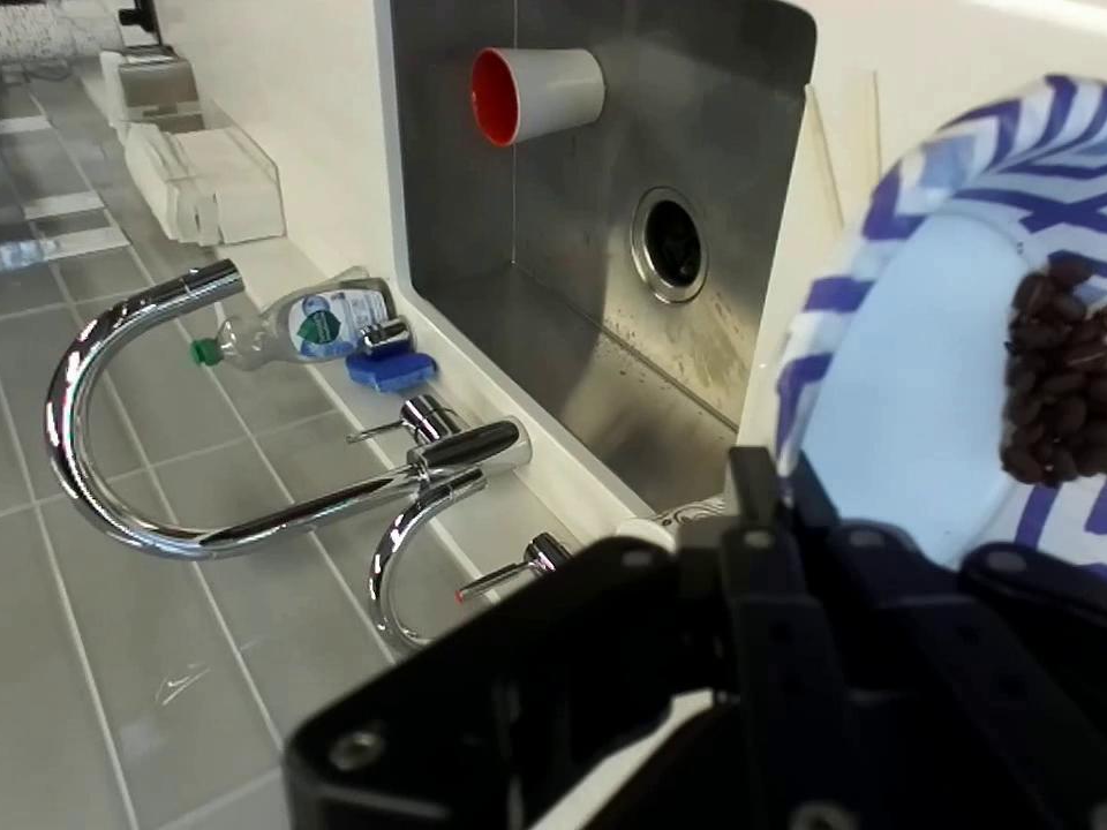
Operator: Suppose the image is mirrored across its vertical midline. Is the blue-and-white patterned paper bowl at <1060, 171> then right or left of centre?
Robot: left
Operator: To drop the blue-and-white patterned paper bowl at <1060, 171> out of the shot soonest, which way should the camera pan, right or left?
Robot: left
